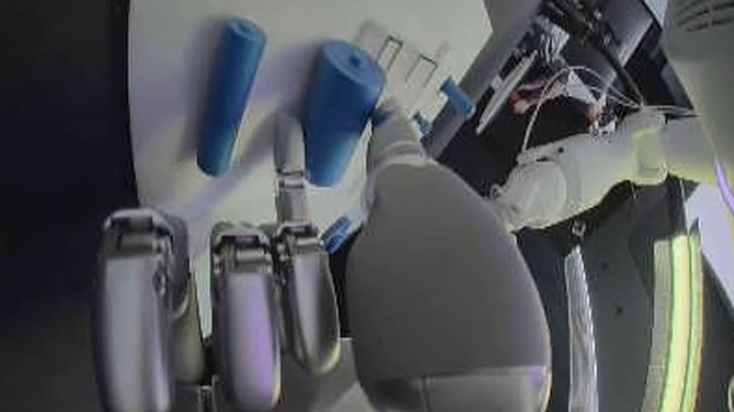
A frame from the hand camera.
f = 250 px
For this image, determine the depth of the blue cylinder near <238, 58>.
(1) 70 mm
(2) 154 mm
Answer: 1
